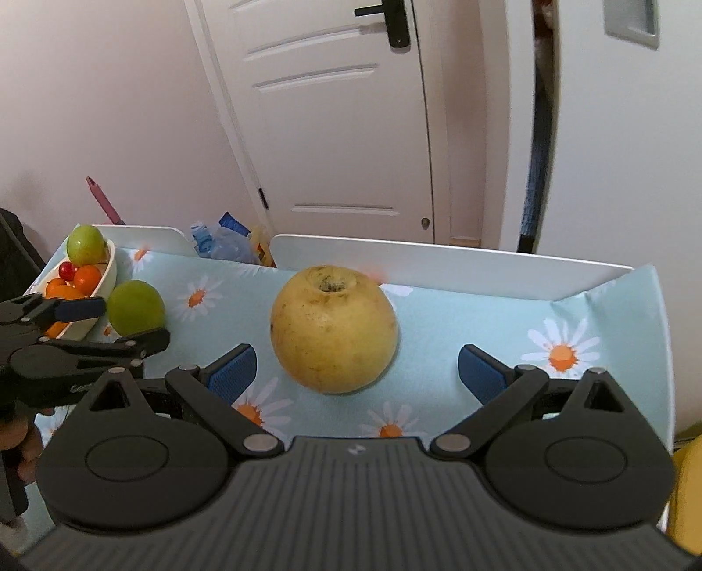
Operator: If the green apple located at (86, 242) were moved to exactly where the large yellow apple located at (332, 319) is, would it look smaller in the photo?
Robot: No
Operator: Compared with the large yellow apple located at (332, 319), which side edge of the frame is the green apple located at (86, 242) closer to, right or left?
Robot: Left
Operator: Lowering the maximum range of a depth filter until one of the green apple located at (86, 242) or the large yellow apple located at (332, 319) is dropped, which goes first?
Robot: The green apple
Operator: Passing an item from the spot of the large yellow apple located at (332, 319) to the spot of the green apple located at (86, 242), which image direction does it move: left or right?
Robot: Left
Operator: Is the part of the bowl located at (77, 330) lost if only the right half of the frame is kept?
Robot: Yes
